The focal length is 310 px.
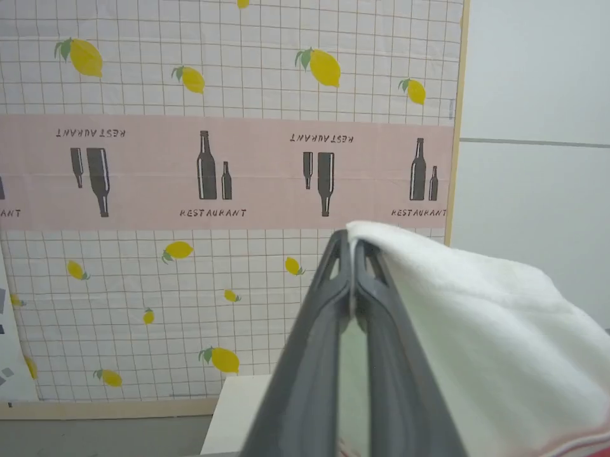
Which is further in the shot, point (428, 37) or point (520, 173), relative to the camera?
point (520, 173)

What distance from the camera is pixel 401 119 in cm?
84.0

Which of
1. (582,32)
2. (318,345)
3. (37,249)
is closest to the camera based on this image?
(318,345)

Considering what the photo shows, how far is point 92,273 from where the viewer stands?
913mm

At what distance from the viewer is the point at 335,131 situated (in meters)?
0.840

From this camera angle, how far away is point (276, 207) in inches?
34.84

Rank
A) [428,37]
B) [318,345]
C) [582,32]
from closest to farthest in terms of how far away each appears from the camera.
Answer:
[318,345] → [428,37] → [582,32]

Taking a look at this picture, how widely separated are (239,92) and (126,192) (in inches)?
15.70

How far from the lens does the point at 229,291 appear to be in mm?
940

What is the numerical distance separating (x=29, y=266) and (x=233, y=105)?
0.717 metres

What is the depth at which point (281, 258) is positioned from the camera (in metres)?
0.922

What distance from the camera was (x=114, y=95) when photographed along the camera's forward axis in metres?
0.801

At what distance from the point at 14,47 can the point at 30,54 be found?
0.130ft

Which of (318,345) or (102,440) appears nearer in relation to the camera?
(318,345)

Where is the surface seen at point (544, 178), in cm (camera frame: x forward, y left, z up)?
(109.4, -93.3, 19.7)

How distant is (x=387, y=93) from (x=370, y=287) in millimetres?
864

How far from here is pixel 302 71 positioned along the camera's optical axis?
801mm

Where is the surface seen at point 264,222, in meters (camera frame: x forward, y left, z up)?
(0.895, 0.115, 0.019)

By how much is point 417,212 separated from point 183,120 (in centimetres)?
69.8

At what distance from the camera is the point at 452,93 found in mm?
829

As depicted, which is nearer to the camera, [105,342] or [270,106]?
[270,106]

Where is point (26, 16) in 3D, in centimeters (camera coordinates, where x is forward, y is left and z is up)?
(74.5, 66.7, 50.8)
